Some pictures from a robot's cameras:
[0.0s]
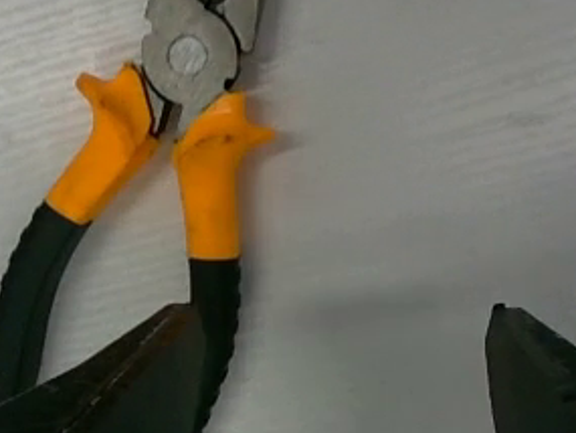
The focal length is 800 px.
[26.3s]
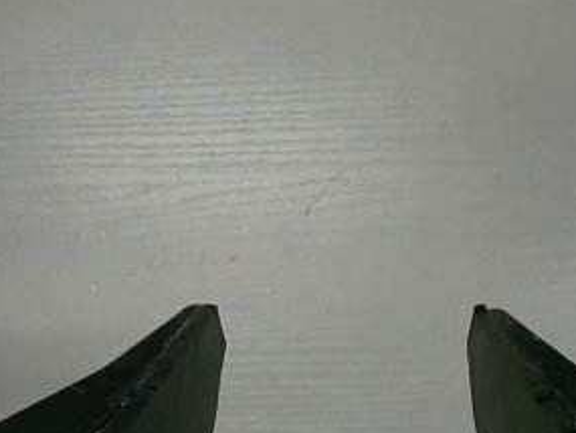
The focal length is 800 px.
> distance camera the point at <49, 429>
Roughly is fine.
89 mm
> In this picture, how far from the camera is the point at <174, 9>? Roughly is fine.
346 mm
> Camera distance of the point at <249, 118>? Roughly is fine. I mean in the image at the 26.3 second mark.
329 mm
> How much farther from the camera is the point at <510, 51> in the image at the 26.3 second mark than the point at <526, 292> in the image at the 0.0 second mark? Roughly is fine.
120 mm
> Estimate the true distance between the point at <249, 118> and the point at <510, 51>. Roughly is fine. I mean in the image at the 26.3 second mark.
107 mm
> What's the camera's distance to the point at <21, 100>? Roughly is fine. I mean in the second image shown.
359 mm
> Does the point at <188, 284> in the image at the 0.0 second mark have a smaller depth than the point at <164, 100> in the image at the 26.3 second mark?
yes
